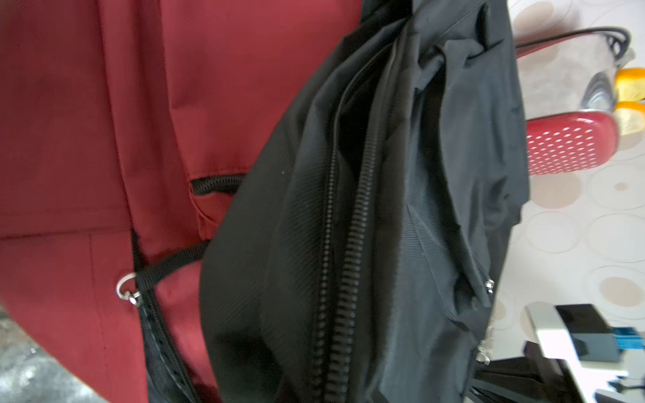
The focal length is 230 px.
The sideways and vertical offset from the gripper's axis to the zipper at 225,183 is 5.5 cm left and 3.7 cm up.
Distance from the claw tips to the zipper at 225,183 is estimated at 8.9 cm.
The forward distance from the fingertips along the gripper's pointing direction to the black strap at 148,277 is 2.8 cm.
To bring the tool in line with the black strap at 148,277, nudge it left.
